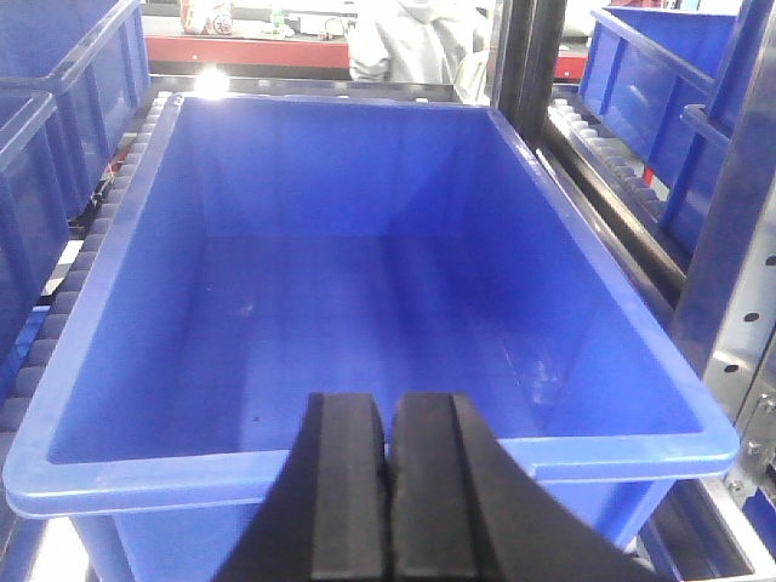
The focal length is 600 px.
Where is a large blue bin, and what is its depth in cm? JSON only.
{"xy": [300, 245], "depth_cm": 70.8}
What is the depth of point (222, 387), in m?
0.517
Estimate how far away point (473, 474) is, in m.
0.086
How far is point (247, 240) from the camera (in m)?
0.704
